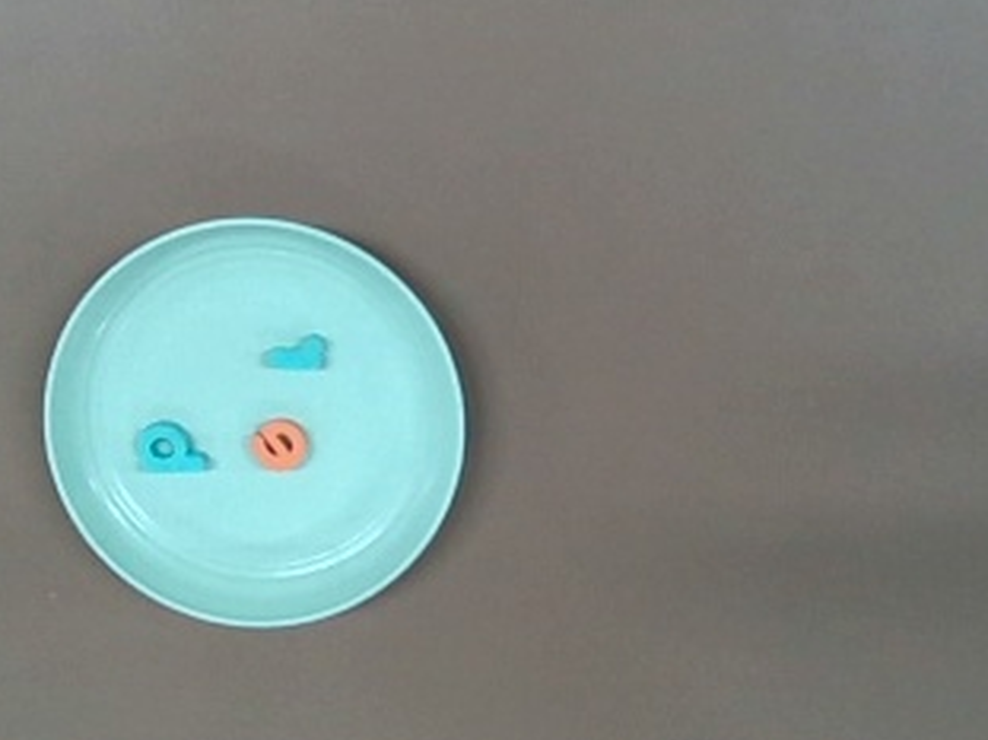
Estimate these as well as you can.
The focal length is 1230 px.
Would the green plate @ [366, 497] make it through a 8 cm-wide passage? Write 1 for yes and 0 for no.
0
depth from camera for the green plate @ [366, 497]
Measure in centimetres. A rough figure will do.
Around 60 cm
